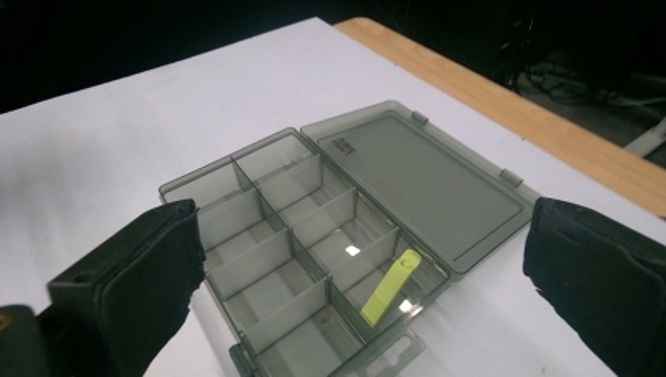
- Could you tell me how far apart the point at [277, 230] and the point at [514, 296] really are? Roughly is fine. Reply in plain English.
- That's roughly 19 centimetres.
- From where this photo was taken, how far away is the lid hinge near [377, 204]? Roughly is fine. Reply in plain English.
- About 26 centimetres.
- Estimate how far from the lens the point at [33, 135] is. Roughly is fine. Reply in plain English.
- Its depth is about 38 centimetres.
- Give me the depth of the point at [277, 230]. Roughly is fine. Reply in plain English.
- Somewhere near 28 centimetres.
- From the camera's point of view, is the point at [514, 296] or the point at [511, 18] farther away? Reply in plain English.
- The point at [511, 18] lies farther out.
